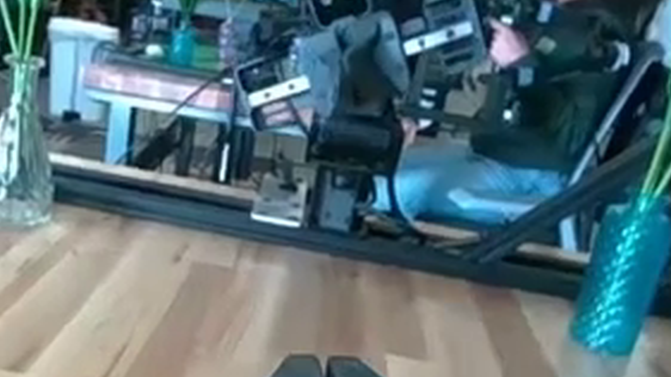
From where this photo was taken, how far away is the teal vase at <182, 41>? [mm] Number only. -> 2136
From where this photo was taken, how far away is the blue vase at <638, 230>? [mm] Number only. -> 611
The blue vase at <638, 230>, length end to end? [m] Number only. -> 0.132
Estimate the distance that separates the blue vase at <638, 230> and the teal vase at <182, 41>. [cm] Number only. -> 171.0
